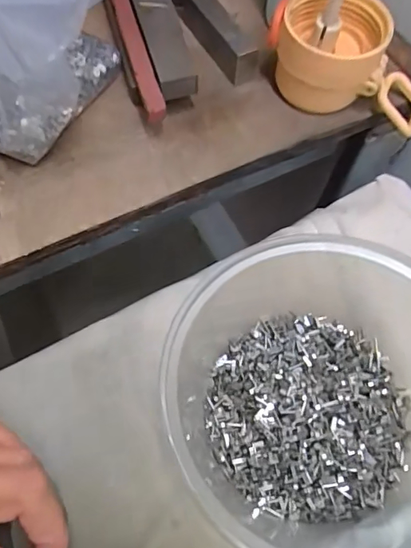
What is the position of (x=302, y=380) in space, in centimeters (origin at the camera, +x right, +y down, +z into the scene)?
(4.9, 5.5, 23.7)

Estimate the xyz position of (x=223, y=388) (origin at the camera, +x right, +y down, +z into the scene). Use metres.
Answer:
(0.009, 0.062, 0.249)

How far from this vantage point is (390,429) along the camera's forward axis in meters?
0.234

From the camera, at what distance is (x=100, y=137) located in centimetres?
30.2

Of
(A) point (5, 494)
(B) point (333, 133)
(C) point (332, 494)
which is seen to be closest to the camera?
(A) point (5, 494)

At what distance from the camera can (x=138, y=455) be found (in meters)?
0.237

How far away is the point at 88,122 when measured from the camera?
30.6 cm

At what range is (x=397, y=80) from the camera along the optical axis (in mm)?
306

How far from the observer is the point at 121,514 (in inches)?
8.83

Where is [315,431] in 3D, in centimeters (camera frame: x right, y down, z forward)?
(5.4, 7.7, 22.9)

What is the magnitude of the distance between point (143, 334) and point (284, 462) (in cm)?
10.4

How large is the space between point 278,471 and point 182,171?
0.180 meters

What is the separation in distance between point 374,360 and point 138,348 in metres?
0.130

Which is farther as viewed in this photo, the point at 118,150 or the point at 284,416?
the point at 118,150

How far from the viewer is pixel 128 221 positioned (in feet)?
0.928

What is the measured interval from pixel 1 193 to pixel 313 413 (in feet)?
0.720

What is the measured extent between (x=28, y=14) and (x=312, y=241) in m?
0.282

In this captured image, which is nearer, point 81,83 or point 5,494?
point 5,494

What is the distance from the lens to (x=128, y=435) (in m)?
0.241

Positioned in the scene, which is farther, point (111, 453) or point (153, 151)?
point (153, 151)

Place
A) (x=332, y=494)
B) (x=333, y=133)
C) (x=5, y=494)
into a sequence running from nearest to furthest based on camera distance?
(x=5, y=494) < (x=332, y=494) < (x=333, y=133)

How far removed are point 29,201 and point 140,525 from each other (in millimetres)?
191

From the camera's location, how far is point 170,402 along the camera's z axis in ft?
0.616
